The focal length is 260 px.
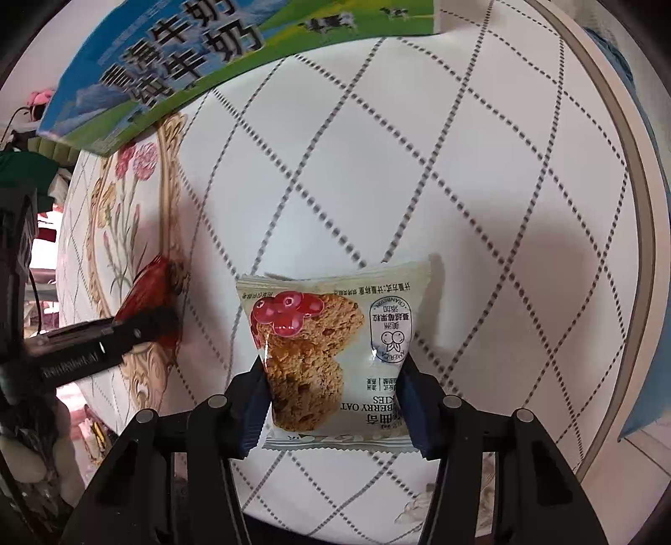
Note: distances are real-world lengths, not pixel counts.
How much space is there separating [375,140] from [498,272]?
0.261 feet

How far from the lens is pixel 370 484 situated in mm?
123

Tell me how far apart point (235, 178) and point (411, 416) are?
0.139 m

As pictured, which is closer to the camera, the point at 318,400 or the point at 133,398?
the point at 318,400

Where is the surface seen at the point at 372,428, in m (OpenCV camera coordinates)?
(0.015, 0.058, 0.092)

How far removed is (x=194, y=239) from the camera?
0.461ft

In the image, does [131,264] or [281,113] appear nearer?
[281,113]

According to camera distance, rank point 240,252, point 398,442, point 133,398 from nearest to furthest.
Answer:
point 398,442, point 240,252, point 133,398

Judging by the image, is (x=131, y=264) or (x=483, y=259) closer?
(x=483, y=259)

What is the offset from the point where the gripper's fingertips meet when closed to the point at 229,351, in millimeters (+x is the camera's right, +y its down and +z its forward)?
(-63, 2, 9)

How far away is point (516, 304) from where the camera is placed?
0.094 m

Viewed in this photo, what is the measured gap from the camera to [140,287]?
14.1cm

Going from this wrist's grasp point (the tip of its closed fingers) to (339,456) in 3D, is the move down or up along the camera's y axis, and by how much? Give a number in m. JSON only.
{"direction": "down", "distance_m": 0.064}

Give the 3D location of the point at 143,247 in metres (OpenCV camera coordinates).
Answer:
(-0.146, -0.028, 0.158)

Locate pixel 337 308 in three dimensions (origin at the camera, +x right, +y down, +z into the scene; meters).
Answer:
(0.001, 0.009, 0.097)

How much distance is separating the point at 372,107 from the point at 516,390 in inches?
6.07

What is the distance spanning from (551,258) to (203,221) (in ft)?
0.604

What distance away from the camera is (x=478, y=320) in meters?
0.100

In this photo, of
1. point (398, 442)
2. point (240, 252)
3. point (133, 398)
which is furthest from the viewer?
point (133, 398)

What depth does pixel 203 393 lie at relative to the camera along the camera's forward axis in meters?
0.150

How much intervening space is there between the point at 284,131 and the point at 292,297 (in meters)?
0.087

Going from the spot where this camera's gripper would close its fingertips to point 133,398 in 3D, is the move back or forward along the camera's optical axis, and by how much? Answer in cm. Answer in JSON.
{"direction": "forward", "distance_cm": 5.6}

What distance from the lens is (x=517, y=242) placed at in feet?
0.299

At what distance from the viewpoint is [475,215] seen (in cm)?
9.5

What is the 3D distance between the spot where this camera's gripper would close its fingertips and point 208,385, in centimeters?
9.1

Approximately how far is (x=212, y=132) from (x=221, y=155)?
0.023 meters

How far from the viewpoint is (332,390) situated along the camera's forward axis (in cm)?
9.5
